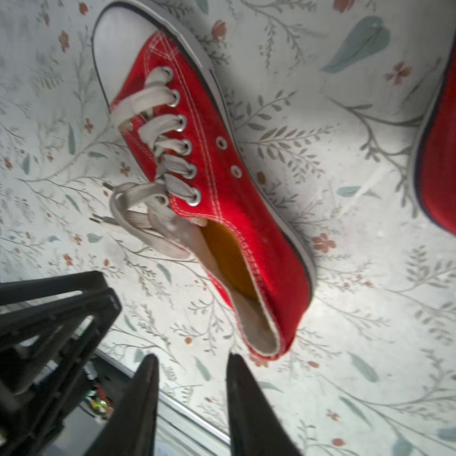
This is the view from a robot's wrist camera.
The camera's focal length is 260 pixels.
The shoe at column 192, row 146: still ahead of the fingertips after they advance 4.3cm in the direction they face? Answer yes or no.
Answer:
Yes.
Is the closest approach of the TCP's axis to the shoe at column 192, row 146 within 2.5cm? Answer yes or no.
Answer:
No.
